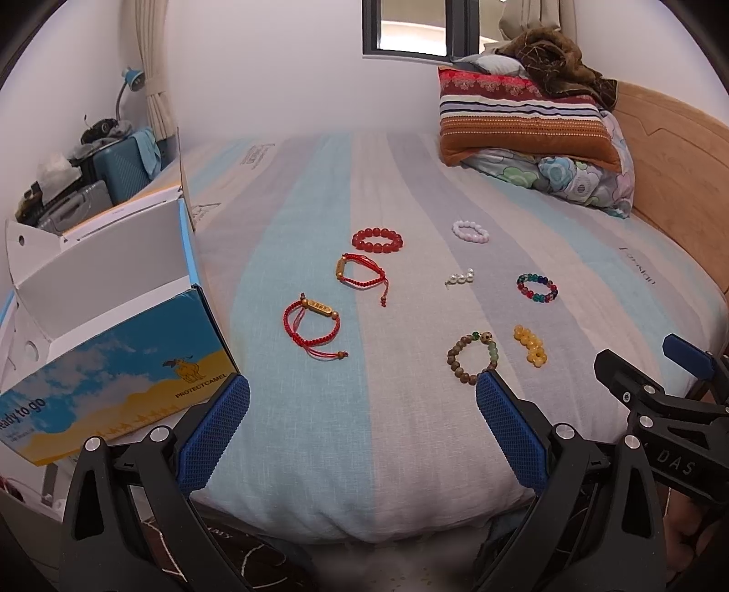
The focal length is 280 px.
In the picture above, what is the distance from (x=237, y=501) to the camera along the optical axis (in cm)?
16.3

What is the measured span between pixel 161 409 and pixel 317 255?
285mm

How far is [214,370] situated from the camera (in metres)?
0.210

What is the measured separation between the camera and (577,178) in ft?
2.084

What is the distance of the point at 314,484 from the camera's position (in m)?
0.179

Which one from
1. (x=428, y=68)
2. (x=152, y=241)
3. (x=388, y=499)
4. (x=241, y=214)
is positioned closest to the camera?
(x=388, y=499)

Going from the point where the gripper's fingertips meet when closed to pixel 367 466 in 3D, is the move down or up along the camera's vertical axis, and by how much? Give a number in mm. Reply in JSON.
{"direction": "down", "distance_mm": 94}

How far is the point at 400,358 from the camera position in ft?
0.866

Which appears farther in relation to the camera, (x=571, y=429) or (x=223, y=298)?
(x=223, y=298)

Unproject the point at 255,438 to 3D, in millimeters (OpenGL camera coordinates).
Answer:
(-89, -115, -201)

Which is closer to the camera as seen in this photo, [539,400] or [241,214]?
[539,400]

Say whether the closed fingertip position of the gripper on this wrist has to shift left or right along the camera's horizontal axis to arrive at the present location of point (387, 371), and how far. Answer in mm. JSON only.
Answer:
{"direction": "right", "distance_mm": 24}

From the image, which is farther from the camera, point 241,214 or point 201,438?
point 241,214

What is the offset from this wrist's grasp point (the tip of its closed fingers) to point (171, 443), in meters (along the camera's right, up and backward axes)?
(-0.055, -0.007, 0.071)

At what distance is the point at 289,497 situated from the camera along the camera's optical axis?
172 millimetres

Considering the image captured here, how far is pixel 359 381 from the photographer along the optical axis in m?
0.245

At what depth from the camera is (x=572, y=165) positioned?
2.060 feet

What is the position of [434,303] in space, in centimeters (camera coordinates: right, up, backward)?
(8.4, -0.4, -32.0)

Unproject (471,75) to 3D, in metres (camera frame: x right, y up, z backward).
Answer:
(0.409, 0.846, -0.743)

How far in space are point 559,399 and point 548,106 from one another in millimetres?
965

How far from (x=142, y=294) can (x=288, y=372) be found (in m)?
0.280

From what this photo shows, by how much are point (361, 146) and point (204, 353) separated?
1.024 m

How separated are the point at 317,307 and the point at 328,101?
1166 millimetres

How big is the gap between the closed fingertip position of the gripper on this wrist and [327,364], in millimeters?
135

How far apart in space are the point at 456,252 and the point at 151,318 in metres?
0.393

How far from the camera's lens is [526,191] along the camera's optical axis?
2.474 feet

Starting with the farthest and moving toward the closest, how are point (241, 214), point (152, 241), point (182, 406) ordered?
point (241, 214)
point (152, 241)
point (182, 406)
